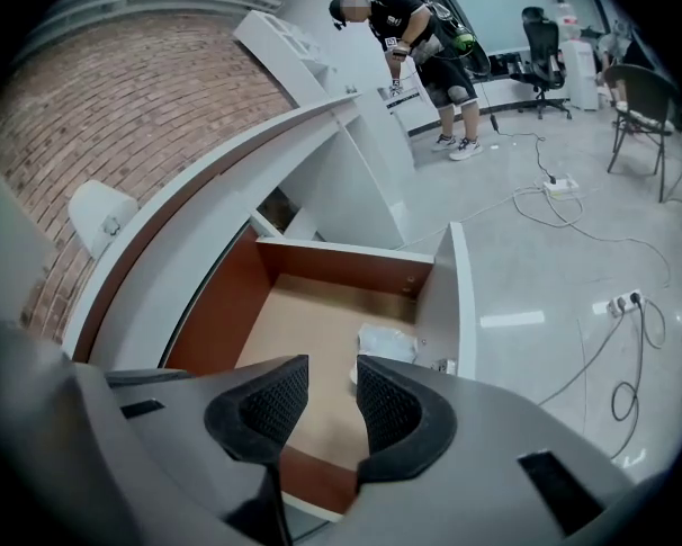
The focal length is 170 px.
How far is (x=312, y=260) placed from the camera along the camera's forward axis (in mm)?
269

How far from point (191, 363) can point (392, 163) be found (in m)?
1.57

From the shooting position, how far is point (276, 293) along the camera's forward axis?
12.68 inches

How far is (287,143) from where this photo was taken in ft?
1.01

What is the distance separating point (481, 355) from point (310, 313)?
577 millimetres

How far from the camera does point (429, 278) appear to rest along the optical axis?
0.21 m

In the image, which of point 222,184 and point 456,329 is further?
point 222,184

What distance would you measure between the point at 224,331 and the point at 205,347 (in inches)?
1.53

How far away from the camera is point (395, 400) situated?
0.07 metres

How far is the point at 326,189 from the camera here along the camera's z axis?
2.339ft

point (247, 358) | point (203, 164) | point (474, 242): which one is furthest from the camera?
point (474, 242)

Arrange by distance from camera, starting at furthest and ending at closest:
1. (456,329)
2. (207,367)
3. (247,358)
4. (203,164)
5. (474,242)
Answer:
(474,242)
(247,358)
(207,367)
(203,164)
(456,329)

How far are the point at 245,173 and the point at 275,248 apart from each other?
134mm

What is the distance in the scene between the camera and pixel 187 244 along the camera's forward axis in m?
0.16

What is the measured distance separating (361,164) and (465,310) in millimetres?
653

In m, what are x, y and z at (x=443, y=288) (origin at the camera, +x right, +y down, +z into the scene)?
(0.099, 0.015, 0.150)

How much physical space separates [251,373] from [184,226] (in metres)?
0.20

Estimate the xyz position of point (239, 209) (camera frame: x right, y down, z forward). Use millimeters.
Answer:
(-151, -94, 222)

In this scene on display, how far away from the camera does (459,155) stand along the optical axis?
100.9 centimetres

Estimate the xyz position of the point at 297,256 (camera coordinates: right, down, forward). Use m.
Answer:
(-0.070, -0.027, 0.269)

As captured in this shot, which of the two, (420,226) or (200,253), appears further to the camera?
(420,226)

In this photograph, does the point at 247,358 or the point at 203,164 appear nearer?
the point at 203,164

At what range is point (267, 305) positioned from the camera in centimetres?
30.9
